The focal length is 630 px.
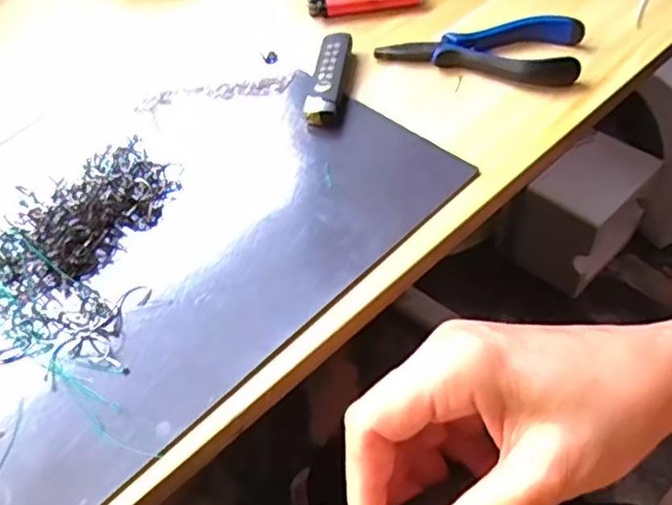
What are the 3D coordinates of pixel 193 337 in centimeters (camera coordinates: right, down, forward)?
(-6.5, 3.9, 28.8)

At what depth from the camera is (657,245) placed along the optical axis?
135.5cm

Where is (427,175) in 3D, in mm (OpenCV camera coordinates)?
(50, -42, 344)

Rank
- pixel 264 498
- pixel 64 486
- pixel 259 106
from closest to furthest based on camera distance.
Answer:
pixel 64 486
pixel 259 106
pixel 264 498

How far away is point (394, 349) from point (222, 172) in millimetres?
857

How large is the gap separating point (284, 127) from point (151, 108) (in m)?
0.09

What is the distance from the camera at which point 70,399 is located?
273mm

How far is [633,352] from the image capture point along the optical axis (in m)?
0.23

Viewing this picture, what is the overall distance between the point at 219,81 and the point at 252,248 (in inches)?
5.61

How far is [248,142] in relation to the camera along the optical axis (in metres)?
0.37

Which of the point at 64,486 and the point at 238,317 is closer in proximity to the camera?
the point at 64,486

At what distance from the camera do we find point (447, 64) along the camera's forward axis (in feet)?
1.28

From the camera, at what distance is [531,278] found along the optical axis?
4.139 ft

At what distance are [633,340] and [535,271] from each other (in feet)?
3.42

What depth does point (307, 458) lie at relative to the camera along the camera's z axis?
109.1 cm

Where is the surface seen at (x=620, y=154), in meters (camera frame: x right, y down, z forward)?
(0.522, -0.180, 1.166)

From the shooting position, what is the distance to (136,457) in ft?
0.84

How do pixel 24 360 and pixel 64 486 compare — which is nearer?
pixel 64 486

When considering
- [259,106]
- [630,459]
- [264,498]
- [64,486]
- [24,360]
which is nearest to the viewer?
[630,459]

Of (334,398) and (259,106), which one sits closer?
(259,106)

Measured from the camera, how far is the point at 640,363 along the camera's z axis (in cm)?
22.7

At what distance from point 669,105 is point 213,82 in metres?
0.95

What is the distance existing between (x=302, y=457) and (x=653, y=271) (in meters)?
0.78
